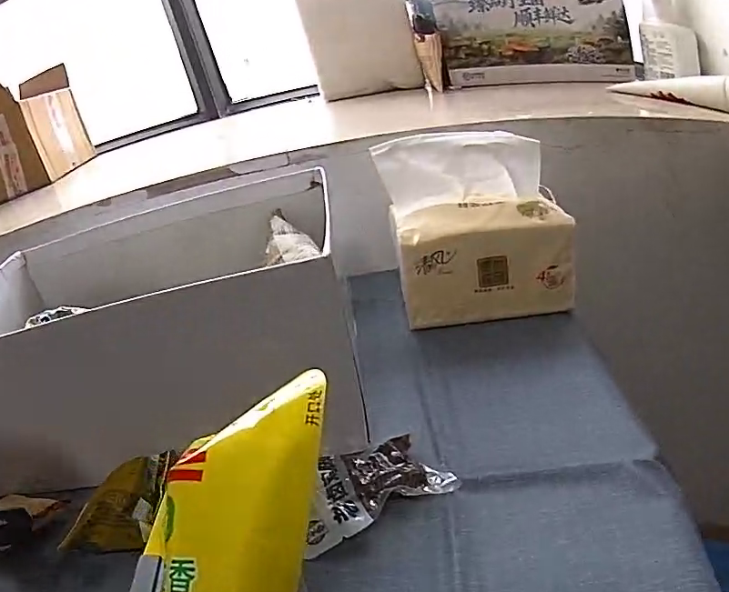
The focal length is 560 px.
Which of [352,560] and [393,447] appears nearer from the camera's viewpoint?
[352,560]

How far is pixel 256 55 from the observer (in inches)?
39.31

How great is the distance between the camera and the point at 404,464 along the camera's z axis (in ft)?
0.926

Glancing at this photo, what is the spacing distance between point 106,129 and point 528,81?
79.6cm

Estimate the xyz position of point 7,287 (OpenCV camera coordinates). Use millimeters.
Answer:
(-304, -20, 418)

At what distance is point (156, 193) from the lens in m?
0.513

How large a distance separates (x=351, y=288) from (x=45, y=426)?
300 mm

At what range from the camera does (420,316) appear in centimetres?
42.2

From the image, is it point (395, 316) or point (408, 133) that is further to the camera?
point (408, 133)

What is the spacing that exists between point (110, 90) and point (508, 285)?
930mm

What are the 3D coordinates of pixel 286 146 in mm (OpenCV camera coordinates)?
(-68, -146, 529)

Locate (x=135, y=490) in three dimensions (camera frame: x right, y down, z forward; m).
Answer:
(-0.120, 0.102, 0.264)

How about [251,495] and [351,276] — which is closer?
[251,495]

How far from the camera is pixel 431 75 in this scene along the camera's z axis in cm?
74.6

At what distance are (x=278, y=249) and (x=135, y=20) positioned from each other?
0.820 meters

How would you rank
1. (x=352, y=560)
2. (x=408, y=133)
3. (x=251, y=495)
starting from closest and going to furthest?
1. (x=251, y=495)
2. (x=352, y=560)
3. (x=408, y=133)

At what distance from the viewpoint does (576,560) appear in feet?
0.740

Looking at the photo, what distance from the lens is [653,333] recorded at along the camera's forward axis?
0.579 metres

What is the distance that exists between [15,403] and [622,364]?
0.595m

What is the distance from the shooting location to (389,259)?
548mm

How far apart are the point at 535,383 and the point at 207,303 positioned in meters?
0.212

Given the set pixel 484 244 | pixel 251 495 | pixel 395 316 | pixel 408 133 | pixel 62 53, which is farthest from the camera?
pixel 62 53

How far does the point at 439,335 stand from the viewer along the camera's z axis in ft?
1.371
